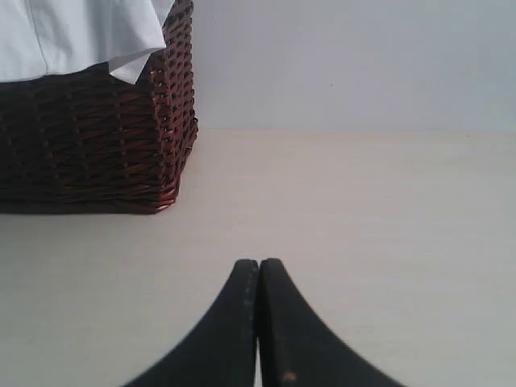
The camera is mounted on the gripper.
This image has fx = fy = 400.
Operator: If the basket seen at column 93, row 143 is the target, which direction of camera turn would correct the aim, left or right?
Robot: left
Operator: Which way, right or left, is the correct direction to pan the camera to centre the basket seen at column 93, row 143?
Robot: left
